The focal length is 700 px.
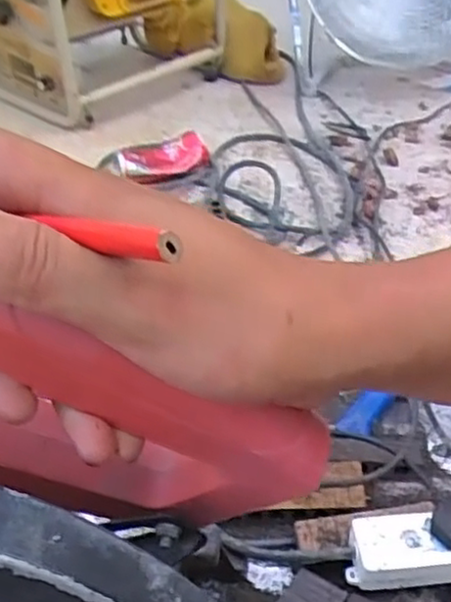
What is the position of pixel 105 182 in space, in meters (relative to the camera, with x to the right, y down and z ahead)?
(-0.036, -0.035, 0.227)

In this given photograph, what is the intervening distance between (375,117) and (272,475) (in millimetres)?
1125

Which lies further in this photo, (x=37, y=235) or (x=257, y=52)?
(x=257, y=52)

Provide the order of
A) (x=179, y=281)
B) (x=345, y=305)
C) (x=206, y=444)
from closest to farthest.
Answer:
(x=179, y=281) → (x=345, y=305) → (x=206, y=444)

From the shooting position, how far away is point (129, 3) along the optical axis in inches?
48.83

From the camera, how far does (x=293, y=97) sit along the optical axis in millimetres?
1342

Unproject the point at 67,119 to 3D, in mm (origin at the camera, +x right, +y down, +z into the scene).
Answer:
(-259, -294, 1254)

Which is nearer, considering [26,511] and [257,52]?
[26,511]

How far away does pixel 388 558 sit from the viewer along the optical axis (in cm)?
52.0

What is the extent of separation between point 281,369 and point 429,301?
2.13 inches

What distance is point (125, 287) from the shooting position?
0.207 metres

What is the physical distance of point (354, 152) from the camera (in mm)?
1177

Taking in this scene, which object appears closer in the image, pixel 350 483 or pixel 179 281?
pixel 179 281

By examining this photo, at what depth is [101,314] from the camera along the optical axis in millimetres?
209

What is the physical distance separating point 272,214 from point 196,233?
2.738ft

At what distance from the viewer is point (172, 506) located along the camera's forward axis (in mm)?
300

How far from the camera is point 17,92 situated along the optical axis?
128.6 cm

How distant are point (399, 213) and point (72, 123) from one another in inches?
22.43

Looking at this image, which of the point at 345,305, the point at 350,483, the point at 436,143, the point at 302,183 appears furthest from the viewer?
the point at 436,143

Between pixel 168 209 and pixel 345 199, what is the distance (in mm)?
876

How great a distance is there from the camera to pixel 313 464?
0.875ft

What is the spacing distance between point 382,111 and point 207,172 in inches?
16.30

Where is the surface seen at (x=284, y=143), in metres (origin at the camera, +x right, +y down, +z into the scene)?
(0.099, -0.254, 1.203)
